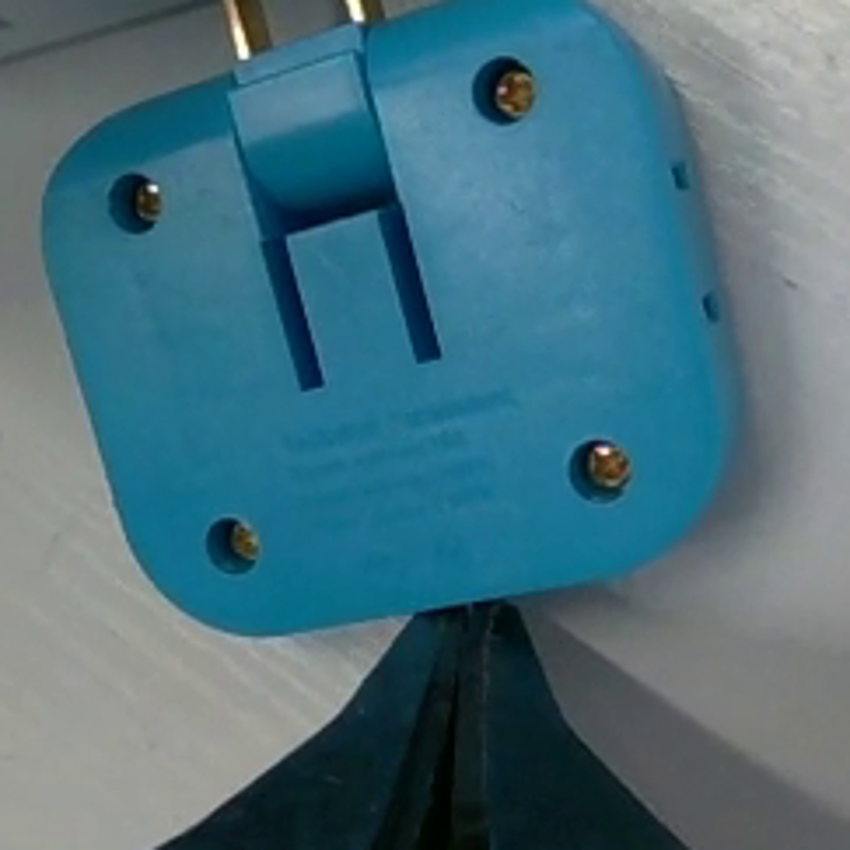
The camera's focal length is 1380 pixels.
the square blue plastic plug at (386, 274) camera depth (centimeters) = 12.8
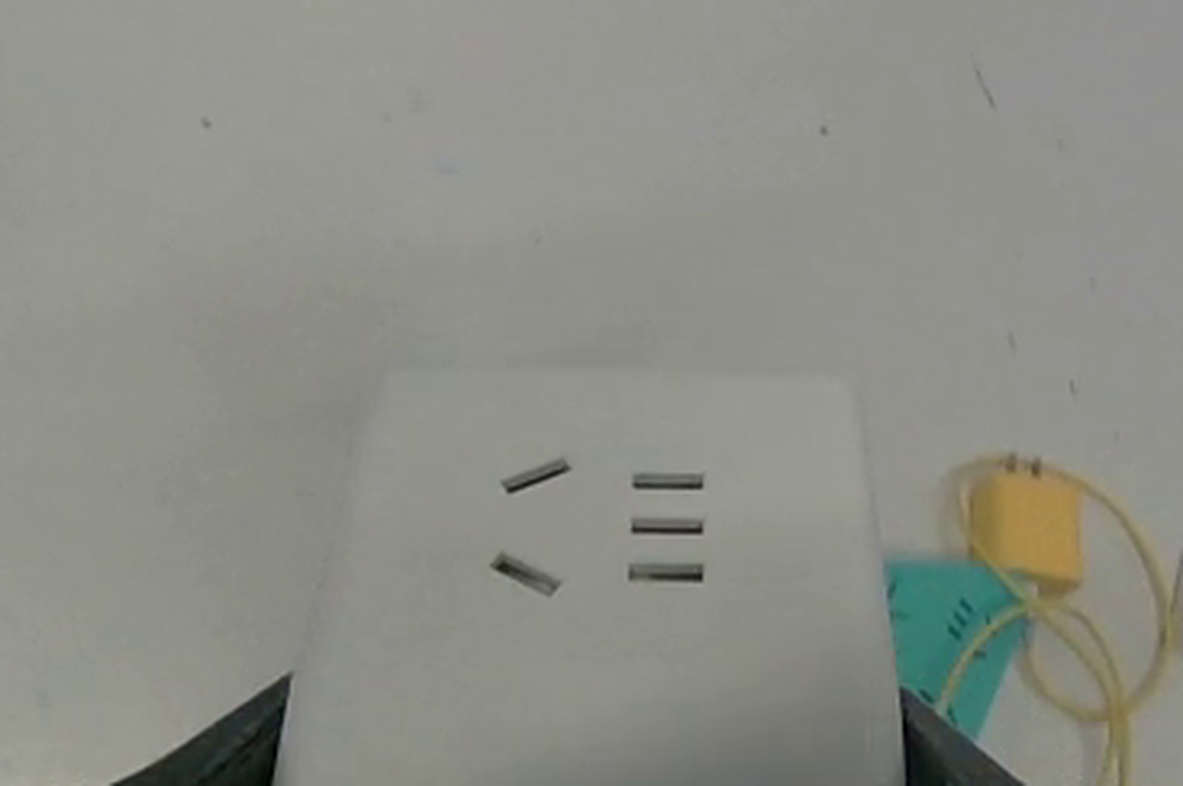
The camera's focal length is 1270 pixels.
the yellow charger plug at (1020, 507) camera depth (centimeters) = 53.3
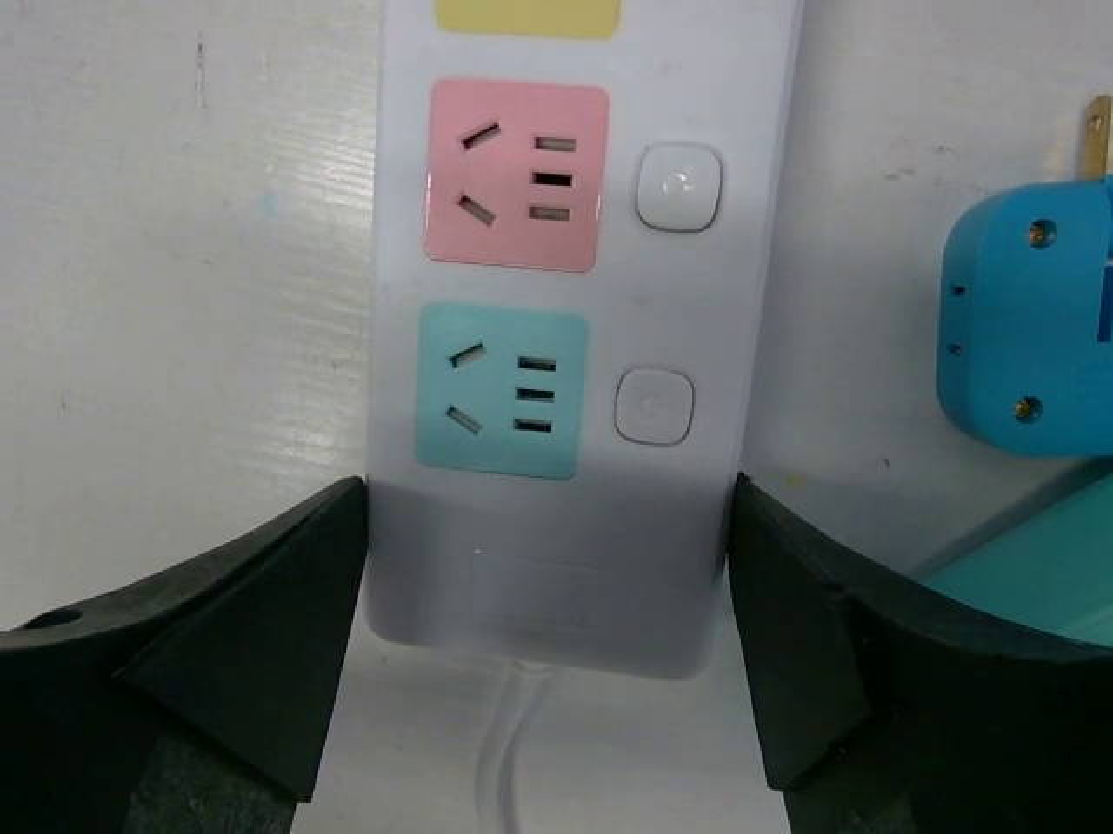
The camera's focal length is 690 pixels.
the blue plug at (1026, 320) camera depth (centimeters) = 13.7
